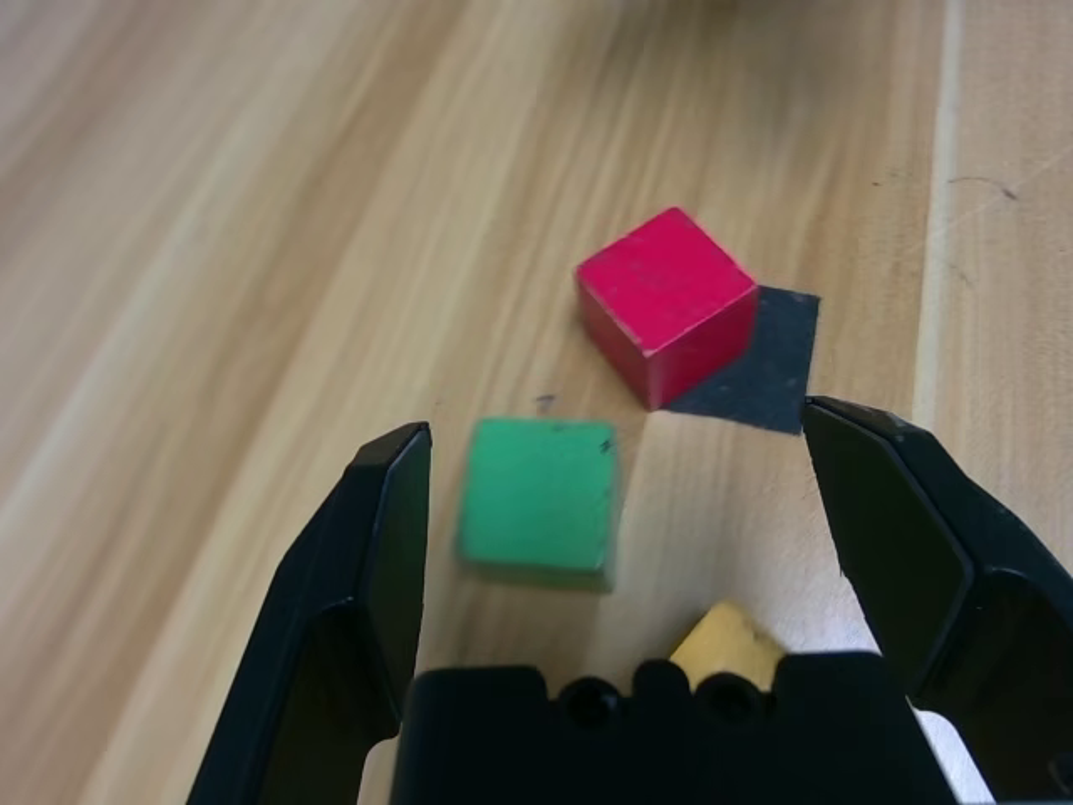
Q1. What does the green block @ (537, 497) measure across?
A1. I'd put it at 0.042m.

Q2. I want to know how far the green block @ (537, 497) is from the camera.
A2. Roughly 0.178m.

